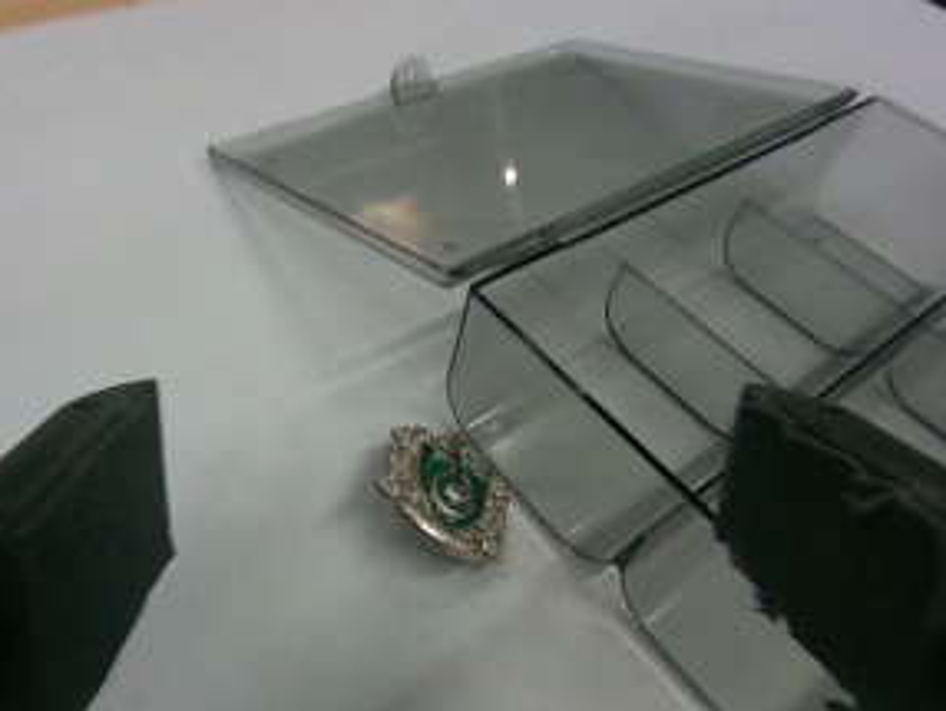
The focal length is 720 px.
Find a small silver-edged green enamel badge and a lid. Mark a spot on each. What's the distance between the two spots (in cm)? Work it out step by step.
Small silver-edged green enamel badge: at (448, 491), depth ~ 16.4 cm
Lid: at (477, 167), depth ~ 25.9 cm
Offset across the image ~ 10.7 cm
Depth offset = 25.9 - 16.4 = 9.5 cm
Total distance = sqrt(offset across the image**2 + depth offset**2) = sqrt(10.7**2 + 9.5**2) = 14.3 cm
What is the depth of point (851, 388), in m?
0.20
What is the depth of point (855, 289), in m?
0.24
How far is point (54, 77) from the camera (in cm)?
26.5
